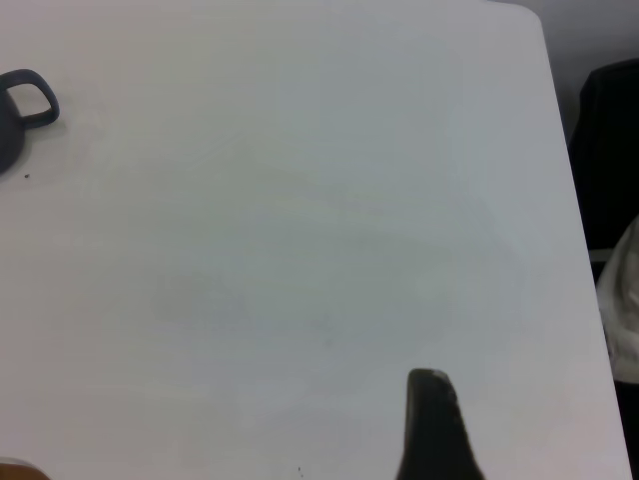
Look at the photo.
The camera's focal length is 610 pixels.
What's the distance to the surface at (273, 331) from the camera position? Report lengths in centimetres. -> The surface at (273, 331) sits about 47.9 centimeters away.
Work out which of the surface at (315, 17) and the surface at (138, 294) is closer to the camera. -> The closer one is the surface at (138, 294).
Need depth of the surface at (133, 347) from the camera. Report lengths in centimetres. -> Around 46.6 centimeters.
Depth check: is the surface at (92, 344) in front of the surface at (334, 219) from the camera's point of view? Write 1 for yes and 0 for no. -> 1
How much distance separates the camera from the surface at (283, 392)? Report lengths in centimetres. -> The depth is 45.5 centimeters.
Measure the straight-line distance from the surface at (133, 347) to the surface at (138, 294). Report lengths in centimetres. -> About 4.5 centimeters apart.
The surface at (283, 392) from the surface at (315, 17), distance? Report lengths in centimetres. -> I'd say 41.6 centimeters.
